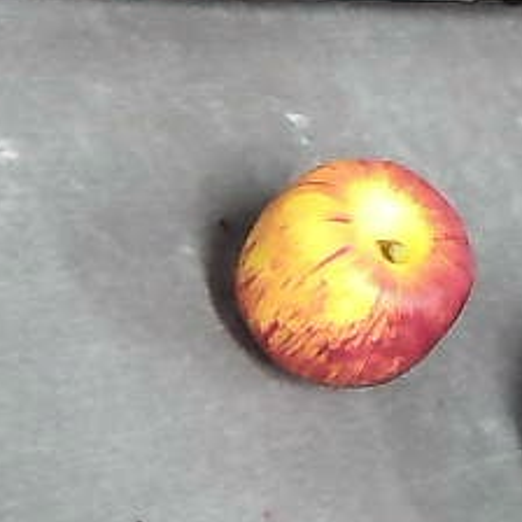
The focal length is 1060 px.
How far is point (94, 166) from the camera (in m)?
0.376
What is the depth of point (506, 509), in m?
0.389
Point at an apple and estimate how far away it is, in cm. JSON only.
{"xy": [357, 262], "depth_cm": 32.6}
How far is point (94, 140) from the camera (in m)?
0.382
